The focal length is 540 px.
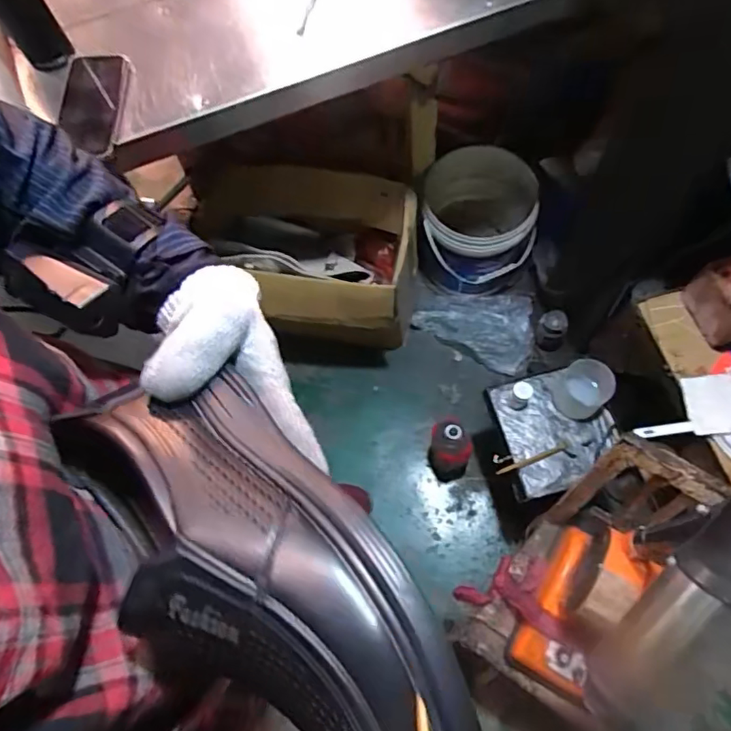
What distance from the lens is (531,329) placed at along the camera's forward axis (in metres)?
1.354

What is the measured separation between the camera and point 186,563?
0.741 ft

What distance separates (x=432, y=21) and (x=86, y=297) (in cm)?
71.2

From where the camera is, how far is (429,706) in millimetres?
194

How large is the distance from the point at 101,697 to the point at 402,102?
1653mm

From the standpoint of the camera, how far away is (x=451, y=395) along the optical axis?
4.499 ft

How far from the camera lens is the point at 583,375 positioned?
1.014 m

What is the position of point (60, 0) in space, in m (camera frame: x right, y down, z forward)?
(-0.477, -0.571, 0.929)

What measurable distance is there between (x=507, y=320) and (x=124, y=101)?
0.912 meters

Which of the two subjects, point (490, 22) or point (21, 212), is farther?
point (490, 22)

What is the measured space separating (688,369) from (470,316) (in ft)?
2.008

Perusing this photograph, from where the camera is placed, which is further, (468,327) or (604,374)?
(468,327)

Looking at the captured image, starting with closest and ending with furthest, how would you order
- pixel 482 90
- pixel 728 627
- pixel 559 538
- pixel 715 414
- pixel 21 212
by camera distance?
pixel 21 212, pixel 715 414, pixel 559 538, pixel 728 627, pixel 482 90

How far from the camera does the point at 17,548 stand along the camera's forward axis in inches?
8.36

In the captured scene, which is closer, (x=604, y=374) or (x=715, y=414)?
(x=715, y=414)

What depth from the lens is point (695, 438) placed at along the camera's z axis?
0.773 meters

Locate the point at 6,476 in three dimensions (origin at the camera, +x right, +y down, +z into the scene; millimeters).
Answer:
(-140, 44, 219)

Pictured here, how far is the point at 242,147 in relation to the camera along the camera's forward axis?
1.454 meters

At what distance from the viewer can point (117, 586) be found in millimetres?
282

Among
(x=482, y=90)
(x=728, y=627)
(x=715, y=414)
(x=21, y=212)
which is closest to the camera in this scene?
(x=21, y=212)

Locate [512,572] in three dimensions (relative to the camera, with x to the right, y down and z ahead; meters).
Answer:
(0.256, 0.359, 0.905)

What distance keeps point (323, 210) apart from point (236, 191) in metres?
0.222

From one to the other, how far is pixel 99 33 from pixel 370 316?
624 mm
